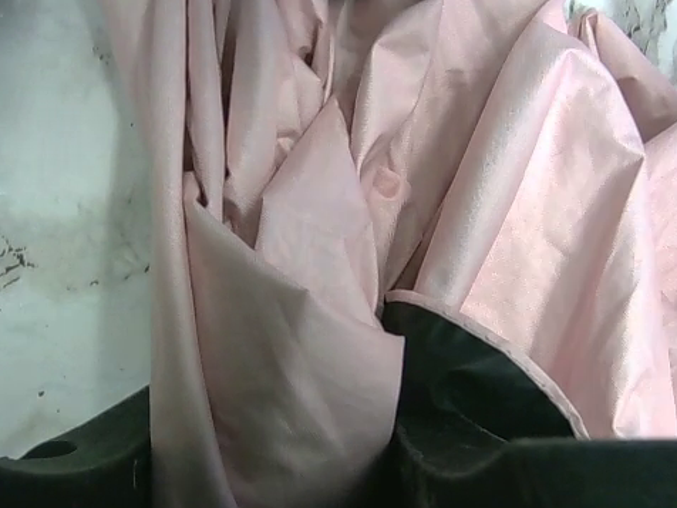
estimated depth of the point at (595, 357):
3.9 inches
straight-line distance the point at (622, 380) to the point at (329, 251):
2.2 inches
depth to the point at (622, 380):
3.8 inches
